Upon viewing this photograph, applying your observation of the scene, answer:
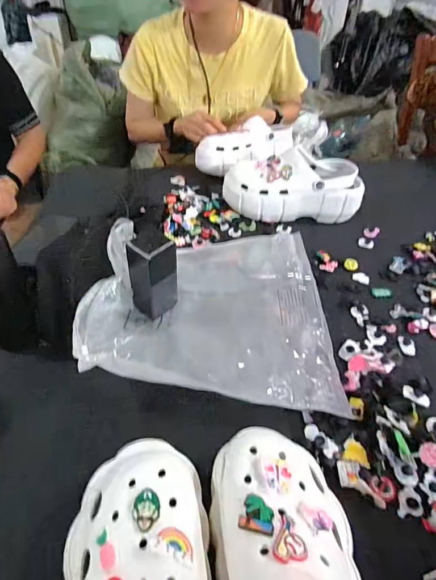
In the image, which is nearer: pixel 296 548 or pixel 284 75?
pixel 296 548

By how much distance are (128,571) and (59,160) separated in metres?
1.26

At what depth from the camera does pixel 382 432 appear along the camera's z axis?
0.45 meters

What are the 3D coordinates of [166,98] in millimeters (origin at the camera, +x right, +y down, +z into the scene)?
(-130, -486, 882)

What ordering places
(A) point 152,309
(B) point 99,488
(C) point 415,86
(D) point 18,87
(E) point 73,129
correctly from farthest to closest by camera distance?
1. (E) point 73,129
2. (C) point 415,86
3. (D) point 18,87
4. (A) point 152,309
5. (B) point 99,488

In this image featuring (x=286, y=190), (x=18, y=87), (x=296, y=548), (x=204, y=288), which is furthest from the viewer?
(x=18, y=87)

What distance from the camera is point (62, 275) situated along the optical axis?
0.52 m

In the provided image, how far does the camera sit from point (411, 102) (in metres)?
1.05

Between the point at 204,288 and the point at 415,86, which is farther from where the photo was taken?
the point at 415,86

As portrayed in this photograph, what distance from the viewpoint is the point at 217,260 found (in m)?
0.64

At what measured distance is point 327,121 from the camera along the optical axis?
1.30m

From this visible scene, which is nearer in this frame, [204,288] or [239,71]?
[204,288]

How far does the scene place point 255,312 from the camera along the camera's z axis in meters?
0.55

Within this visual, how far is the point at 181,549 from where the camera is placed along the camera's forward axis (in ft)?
0.99

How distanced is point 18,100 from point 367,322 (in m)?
1.05

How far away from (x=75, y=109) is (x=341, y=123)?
1372 millimetres

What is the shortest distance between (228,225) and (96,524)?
0.53 meters

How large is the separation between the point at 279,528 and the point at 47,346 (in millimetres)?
346

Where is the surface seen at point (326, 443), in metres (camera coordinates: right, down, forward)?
(0.118, 0.167, 0.439)

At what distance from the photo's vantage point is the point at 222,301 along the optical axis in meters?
0.57

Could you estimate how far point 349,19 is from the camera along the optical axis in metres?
2.26

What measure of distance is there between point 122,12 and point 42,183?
1744 mm

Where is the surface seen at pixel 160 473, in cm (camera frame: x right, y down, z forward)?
(-5.3, 16.2, 34.2)
